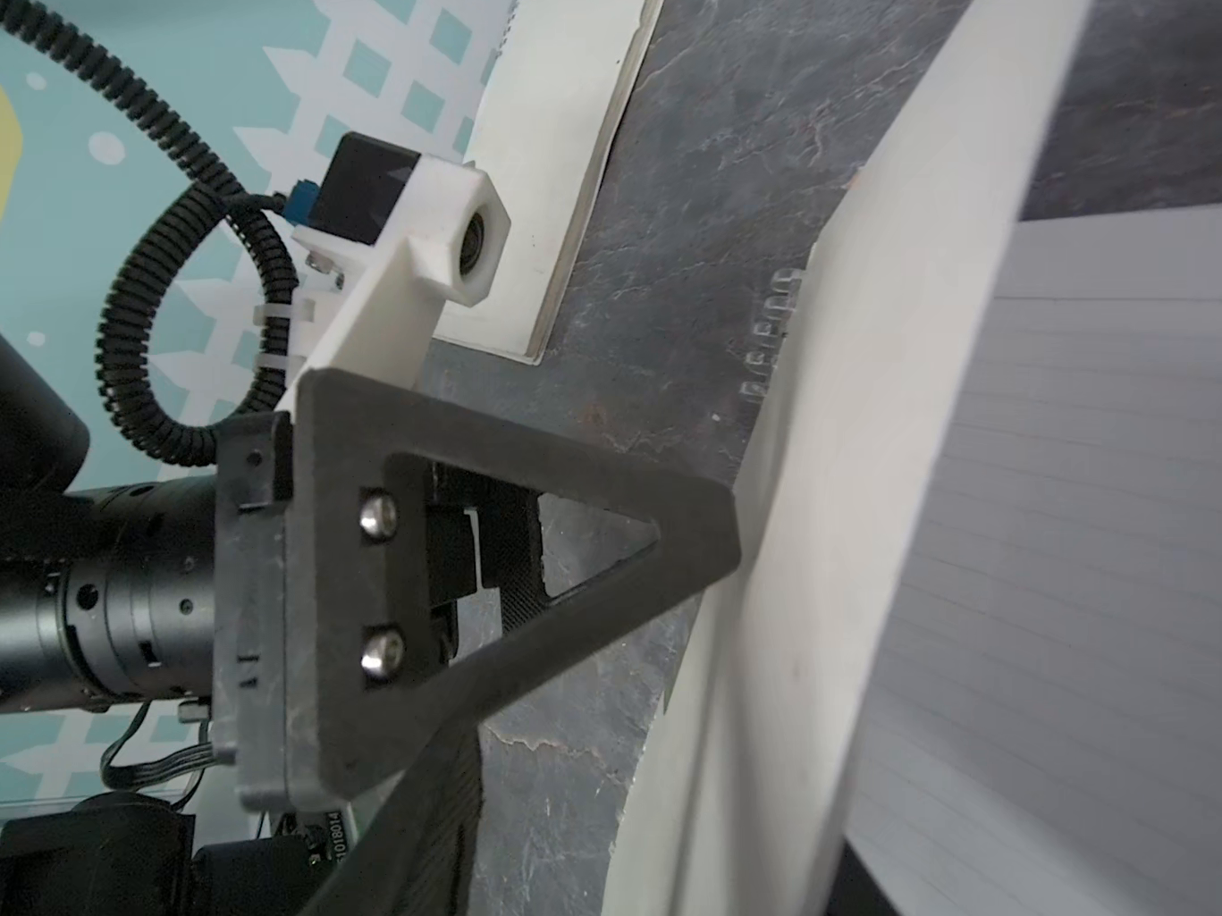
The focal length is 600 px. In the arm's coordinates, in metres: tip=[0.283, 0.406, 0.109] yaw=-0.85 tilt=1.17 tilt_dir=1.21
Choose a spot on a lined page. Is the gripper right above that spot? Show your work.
Lined page: pixel (1197, 555)
Where the gripper would land: (883, 769)
Offset right in the picture ≈ 0.073 m
Offset up in the picture ≈ 0.036 m
Picture right, in the arm's axes = (cos(yaw), sin(yaw)) = (cos(-0.85), sin(-0.85)) = (0.660, -0.751)
Picture up, in the arm's axes = (-sin(yaw), cos(yaw)) = (0.751, 0.660)
Move = offset right × picture right + offset up × picture up = 0.073 × (0.660, -0.751) + 0.036 × (0.751, 0.660) = (0.075, -0.031) m
Target = tip + move = (0.283, 0.406) + (0.075, -0.031) = (0.358, 0.375) m
Distance to move = √(0.075² + (-0.031)²) = 0.081 m
Lined up (within 0.02 m)? 0.081 ≥ 0.02, so no
